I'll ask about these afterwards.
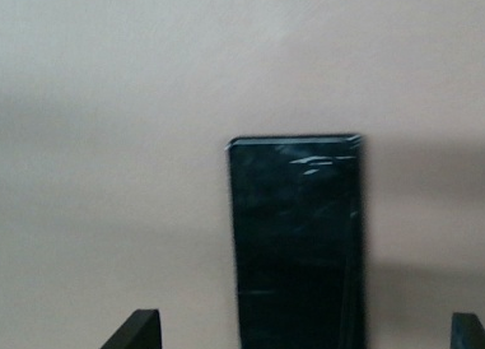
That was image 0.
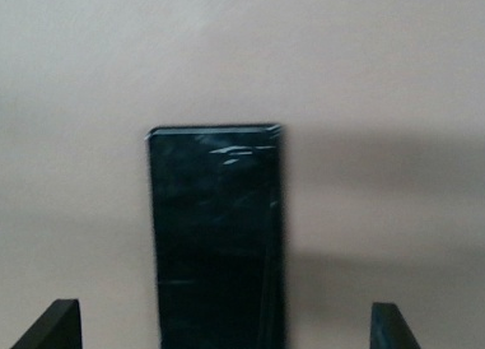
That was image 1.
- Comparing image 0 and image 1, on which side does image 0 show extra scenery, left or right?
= left
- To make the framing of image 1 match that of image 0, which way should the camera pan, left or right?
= left
